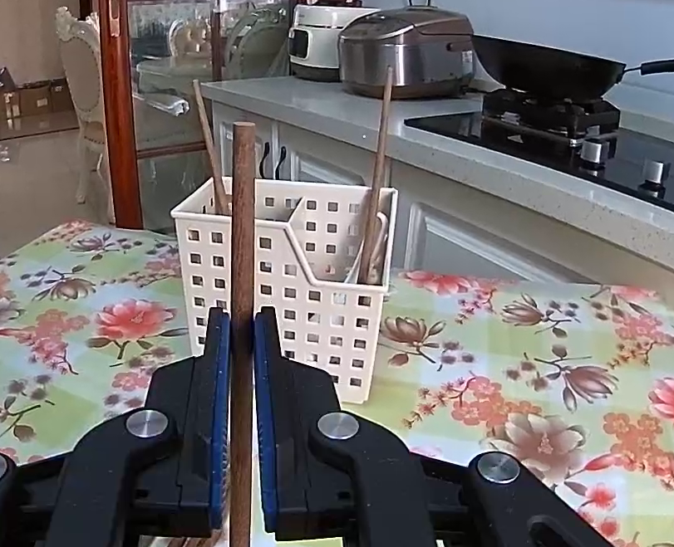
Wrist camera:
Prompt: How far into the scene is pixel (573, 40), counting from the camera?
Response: 1035mm

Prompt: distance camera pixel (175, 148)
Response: 1552mm

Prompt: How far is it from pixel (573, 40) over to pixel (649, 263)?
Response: 768mm

